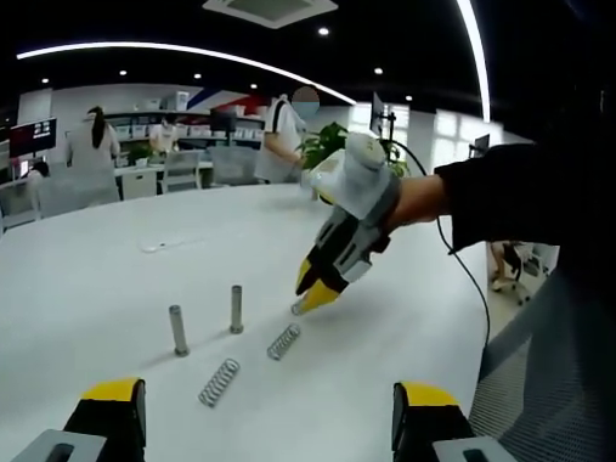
**Next, the distance between the point at (x=408, y=353) and the point at (x=205, y=315).
[1] 46.3 cm
[2] 25.9 cm**
[2] 25.9 cm

**depth check: the point at (x=248, y=139) beyond the point at (x=408, y=353)?
[1] Yes
[2] No**
[1] Yes

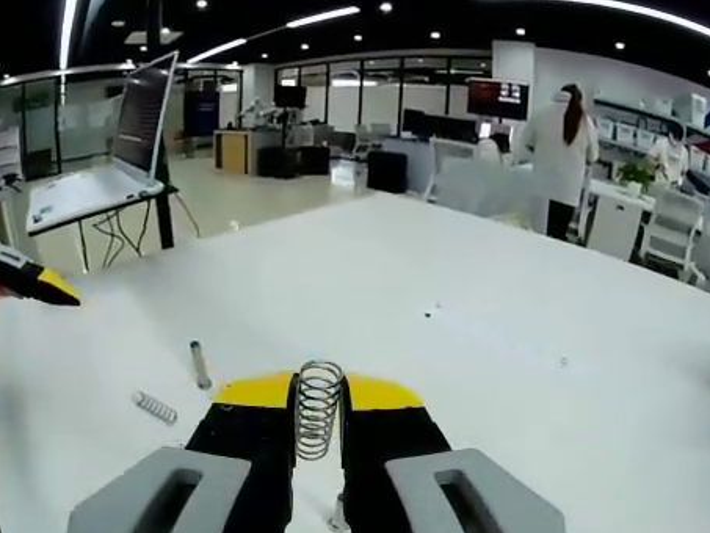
**Next, the distance between the point at (x=231, y=130) and the point at (x=44, y=110).
[1] 360.0 cm
[2] 90.4 cm
[3] 180.4 cm**
[1] 360.0 cm

**depth check: the point at (x=276, y=364) beyond the point at (x=231, y=130)?
[1] No
[2] Yes**
[1] No

